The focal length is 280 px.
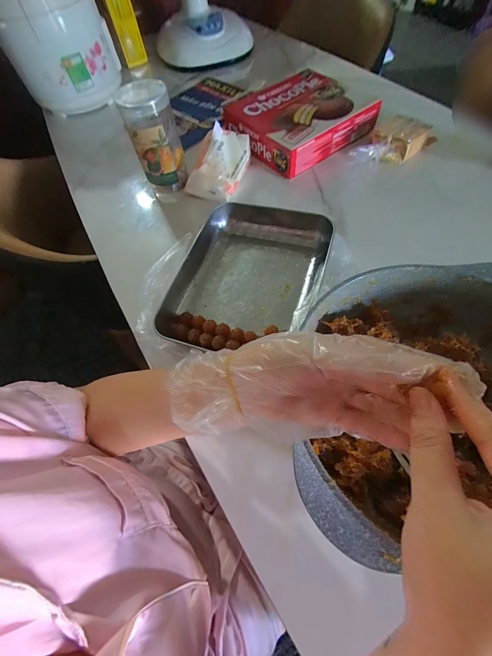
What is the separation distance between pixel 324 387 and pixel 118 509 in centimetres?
18.3

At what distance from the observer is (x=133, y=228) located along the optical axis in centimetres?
55.5

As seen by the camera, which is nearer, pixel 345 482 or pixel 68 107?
pixel 345 482

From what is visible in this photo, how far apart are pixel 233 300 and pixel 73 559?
32.2 cm

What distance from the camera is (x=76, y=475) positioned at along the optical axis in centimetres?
22.1

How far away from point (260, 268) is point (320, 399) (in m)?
0.281

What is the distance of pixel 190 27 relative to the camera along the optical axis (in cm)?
77.9

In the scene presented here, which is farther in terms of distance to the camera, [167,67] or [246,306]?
[167,67]

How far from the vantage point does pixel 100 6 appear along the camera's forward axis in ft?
2.271

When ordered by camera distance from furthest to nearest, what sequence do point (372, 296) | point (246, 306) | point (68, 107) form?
point (68, 107) > point (246, 306) > point (372, 296)

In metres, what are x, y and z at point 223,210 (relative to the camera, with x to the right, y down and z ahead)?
(-0.037, -0.193, 0.464)

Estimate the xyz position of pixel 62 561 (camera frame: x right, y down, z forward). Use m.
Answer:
(-0.117, 0.148, 0.179)

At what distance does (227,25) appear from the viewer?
75.5 centimetres

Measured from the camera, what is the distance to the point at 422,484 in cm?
14.5

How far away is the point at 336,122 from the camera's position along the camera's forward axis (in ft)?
1.705

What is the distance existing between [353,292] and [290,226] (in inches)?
6.63

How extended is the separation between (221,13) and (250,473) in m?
1.097

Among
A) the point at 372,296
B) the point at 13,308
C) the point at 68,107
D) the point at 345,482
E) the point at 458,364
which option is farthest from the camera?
the point at 13,308

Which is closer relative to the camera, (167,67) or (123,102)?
(123,102)

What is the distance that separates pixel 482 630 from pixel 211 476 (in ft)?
0.814

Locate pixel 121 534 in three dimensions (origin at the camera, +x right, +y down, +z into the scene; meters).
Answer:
(-0.093, 0.155, 0.212)

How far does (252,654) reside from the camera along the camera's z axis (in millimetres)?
346

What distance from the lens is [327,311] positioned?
13.26 inches
